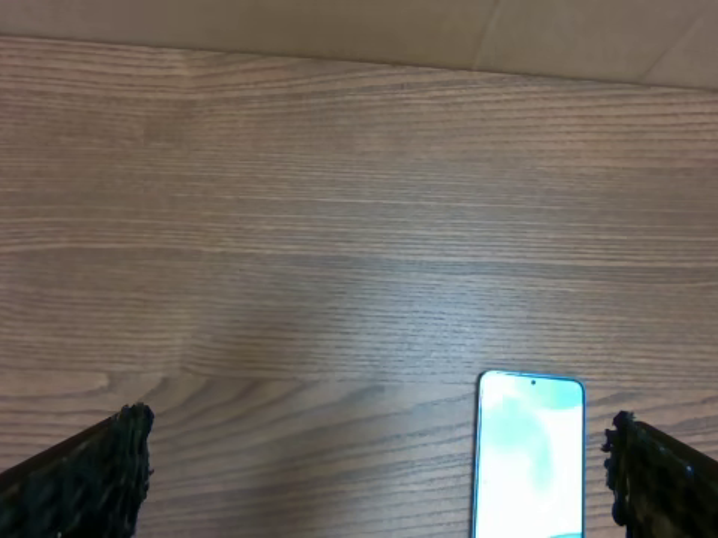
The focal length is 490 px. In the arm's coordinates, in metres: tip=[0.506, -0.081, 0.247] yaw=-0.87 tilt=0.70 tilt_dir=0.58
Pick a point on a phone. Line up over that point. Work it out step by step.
Phone: pixel (530, 416)
Going straight down, the gripper lands at: (347, 404)
Error right in the picture ~ 0.127 m
Error up in the picture ~ -0.008 m
Picture right, in the arm's axes = (cos(yaw), sin(yaw)) = (cos(-0.87), sin(-0.87)) = (0.645, -0.764)
Picture up, in the arm's axes = (-sin(yaw), cos(yaw)) = (0.764, 0.645)
Move = error right * picture right + error up * picture up = 0.127 * (0.645, -0.764) + (-0.008) * (0.764, 0.645) = (0.076, -0.102) m
Target = tip + move = (0.506, -0.081) + (0.076, -0.102) = (0.582, -0.183) m
Length of the move = sqrt(0.076**2 + (-0.102)**2) = 0.127 m
Lined up before moving (within 0.02 m)? 0.127 >= 0.02, so no
